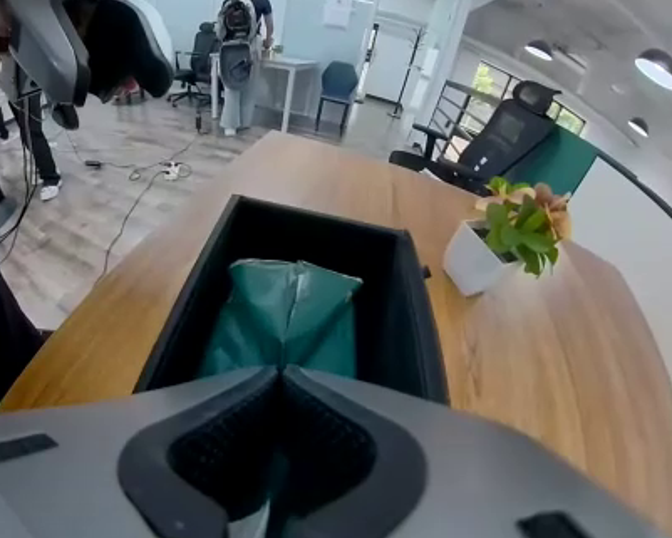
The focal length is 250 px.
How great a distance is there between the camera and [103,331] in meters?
0.152

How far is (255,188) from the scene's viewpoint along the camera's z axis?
331mm

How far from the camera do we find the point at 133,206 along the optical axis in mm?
1260

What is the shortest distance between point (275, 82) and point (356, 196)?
11.270ft

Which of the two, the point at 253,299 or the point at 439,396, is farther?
the point at 253,299

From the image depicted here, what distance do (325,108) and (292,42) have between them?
101.3 centimetres

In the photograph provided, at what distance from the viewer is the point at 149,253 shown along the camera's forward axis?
212mm

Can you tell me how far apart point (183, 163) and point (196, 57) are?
2.118 meters

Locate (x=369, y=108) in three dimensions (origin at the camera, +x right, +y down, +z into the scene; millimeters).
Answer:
(741, -3059, 4361)

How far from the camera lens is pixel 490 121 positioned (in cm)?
134.1

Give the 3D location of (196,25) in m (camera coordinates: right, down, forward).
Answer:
(-1.868, -3.542, 2.340)

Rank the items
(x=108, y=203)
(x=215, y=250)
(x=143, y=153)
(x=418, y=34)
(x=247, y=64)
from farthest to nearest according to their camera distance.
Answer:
(x=418, y=34)
(x=247, y=64)
(x=143, y=153)
(x=108, y=203)
(x=215, y=250)

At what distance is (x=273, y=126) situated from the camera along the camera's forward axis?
2.704 m

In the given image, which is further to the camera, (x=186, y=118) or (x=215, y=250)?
(x=186, y=118)

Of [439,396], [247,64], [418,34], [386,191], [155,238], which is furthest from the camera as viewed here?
[418,34]

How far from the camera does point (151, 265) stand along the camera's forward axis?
20.5 cm

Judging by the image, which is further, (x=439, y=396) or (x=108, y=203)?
(x=108, y=203)

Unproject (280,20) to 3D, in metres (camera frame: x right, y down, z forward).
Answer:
(-0.576, -3.219, 2.354)

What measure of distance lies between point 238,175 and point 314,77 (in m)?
3.381

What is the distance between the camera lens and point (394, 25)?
10.534 feet

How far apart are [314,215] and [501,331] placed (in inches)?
10.39

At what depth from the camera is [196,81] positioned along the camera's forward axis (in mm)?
2544

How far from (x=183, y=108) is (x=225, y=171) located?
11.813 feet
